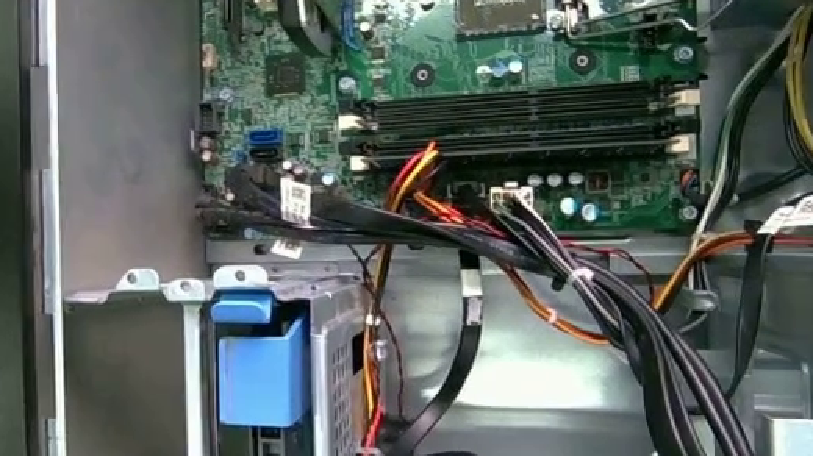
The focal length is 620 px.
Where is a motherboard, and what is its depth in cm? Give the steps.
Position in the image: (391, 10)
Edge pixels: (202, 52), (701, 52)
Apparent size = 701 - 202 = 499 px
Actual size ≈ 24.4 cm
Depth = focal length * actual size / apparent size = 620 * 24.4 / 499 = 30.3 cm
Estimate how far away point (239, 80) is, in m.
0.333
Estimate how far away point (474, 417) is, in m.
0.320
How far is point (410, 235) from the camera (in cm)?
24.7
